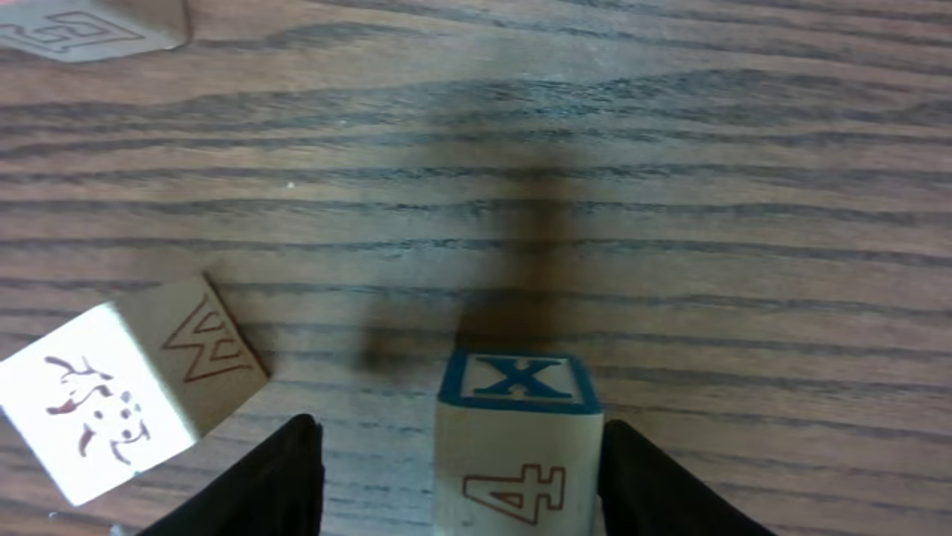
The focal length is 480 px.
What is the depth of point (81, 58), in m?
0.10
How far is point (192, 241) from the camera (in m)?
0.11
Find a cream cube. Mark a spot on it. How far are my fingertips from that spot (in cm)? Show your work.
Where the fingertips would meet: at (470, 443), depth ≈ 9.5 cm
Cream cube: at (121, 387), depth ≈ 8.6 cm
Forward = object depth − fingertip depth = 8.6 − 9.5 = -0.9 cm
Right of the fingertips ≈ -6.3 cm
Down from the fingertips ≈ -1.3 cm
Distance = √(forward² + right² + down²) = √((-0.9)² + (-6.3)² + (-1.3)²) = 6.5 cm
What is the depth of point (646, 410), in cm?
11.2
